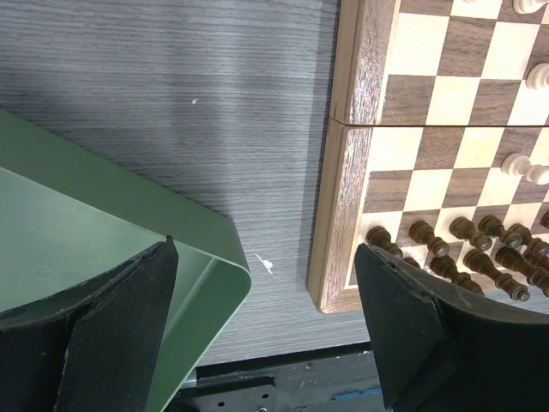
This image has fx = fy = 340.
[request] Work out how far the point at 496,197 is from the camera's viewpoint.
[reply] 0.242 m
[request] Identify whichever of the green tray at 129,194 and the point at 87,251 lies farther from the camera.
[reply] The point at 87,251
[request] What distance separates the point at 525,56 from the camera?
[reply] 0.197 m
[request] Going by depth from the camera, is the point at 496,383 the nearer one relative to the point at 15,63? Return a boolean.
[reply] True
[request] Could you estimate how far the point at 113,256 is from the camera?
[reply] 0.221 m
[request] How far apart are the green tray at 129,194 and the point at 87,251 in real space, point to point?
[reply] 0.074 m
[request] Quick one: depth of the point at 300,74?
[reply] 0.198 m
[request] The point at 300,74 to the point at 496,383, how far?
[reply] 0.178 m
